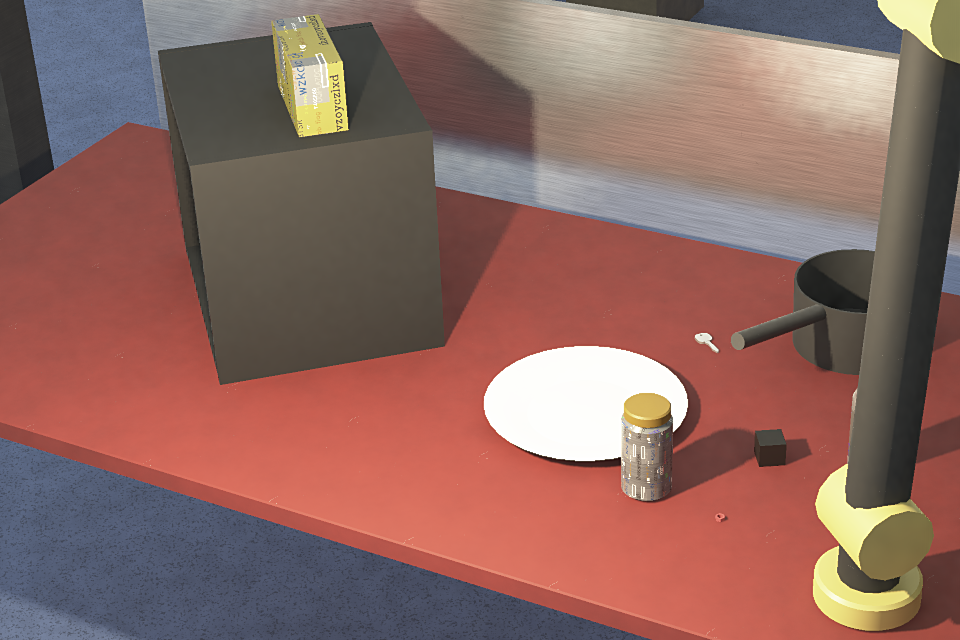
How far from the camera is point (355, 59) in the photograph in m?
2.490

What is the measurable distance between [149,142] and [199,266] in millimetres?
480

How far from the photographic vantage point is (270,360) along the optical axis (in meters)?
2.394

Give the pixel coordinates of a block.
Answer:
(770, 448)

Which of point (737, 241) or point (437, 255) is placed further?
point (737, 241)

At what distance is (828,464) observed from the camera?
2190mm

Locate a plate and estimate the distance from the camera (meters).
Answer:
(575, 400), 2.323 meters

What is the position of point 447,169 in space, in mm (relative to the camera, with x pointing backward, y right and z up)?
(-2963, -53, 248)

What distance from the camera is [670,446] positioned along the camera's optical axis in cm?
211.1

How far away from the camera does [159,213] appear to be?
282.0 cm

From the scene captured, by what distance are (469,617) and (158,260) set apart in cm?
76.6

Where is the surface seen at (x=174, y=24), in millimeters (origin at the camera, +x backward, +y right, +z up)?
(-3091, -524, 507)

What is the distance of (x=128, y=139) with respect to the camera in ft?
10.023

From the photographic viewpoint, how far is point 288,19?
237.1cm

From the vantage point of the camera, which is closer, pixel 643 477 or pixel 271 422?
pixel 643 477

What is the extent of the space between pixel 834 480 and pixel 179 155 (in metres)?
1.144

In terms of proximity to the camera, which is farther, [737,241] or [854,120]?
[737,241]

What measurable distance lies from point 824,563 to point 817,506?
0.242 feet

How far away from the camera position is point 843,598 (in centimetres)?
192.6
